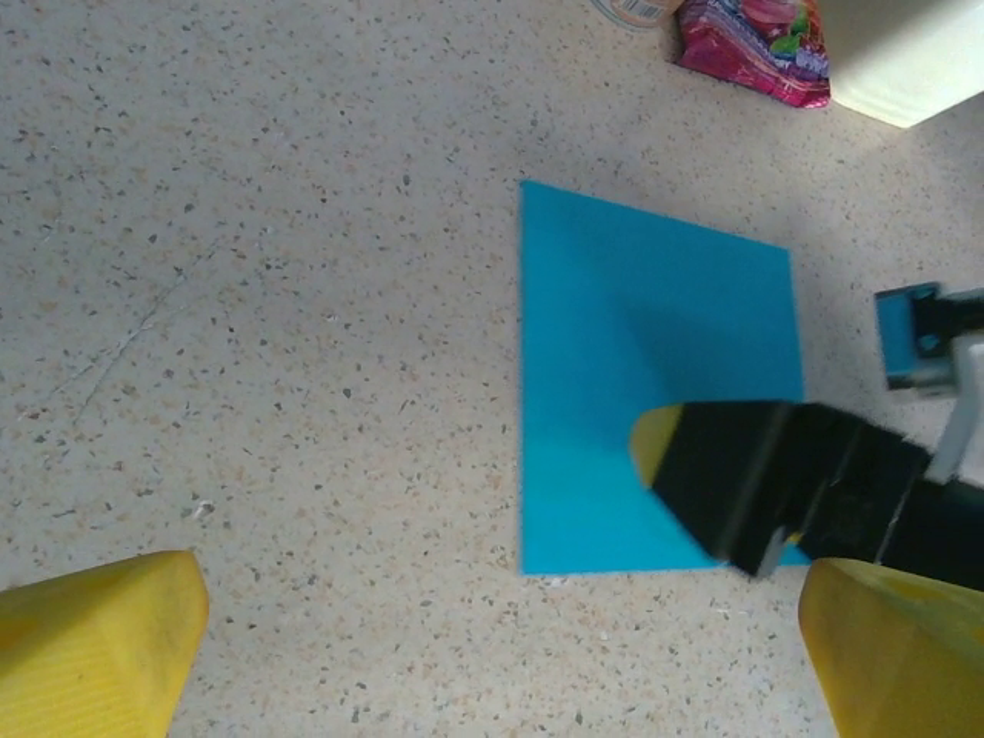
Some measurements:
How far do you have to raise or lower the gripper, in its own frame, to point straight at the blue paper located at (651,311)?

Go 48 mm down.

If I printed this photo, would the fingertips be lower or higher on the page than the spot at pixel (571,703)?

In the photo, the fingertips appear higher than the spot at pixel (571,703).

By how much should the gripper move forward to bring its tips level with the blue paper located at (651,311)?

239 mm forward.

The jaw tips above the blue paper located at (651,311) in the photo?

No.

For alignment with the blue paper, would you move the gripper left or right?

Looks like right.

